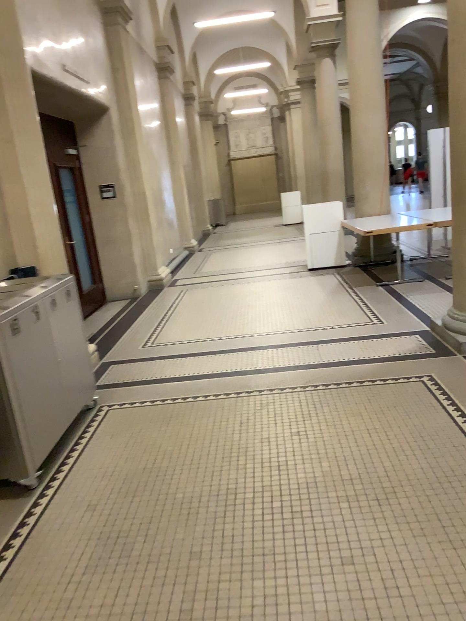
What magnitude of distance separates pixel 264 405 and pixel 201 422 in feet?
1.49

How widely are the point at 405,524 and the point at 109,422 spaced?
6.85 ft

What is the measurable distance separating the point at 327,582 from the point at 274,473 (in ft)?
2.60

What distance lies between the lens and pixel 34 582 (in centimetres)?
213

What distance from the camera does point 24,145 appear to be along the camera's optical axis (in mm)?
3990

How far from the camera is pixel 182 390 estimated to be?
3951 millimetres

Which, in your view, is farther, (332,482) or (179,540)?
(332,482)

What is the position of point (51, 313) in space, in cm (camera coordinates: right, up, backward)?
(-113, -6, -323)

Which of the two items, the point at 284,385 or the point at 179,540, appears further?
the point at 284,385

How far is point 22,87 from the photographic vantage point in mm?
3984

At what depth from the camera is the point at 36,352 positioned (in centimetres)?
295

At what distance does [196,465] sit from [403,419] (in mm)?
1245

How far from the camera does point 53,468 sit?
3.01 meters

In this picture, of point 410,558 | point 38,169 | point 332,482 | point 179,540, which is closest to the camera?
point 410,558

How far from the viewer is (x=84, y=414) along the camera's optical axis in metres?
3.70

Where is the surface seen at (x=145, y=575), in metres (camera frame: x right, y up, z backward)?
(-0.35, -1.10, -2.11)

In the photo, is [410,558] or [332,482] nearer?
[410,558]

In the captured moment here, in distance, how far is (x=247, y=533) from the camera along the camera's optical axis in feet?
7.45

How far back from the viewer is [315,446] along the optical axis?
9.56ft

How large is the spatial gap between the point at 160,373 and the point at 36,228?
1.54 m

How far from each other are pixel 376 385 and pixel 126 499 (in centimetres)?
188

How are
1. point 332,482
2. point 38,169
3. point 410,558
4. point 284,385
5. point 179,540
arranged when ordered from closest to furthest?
point 410,558 < point 179,540 < point 332,482 < point 284,385 < point 38,169

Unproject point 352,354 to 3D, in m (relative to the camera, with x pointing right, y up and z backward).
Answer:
(0.99, -0.42, -4.26)
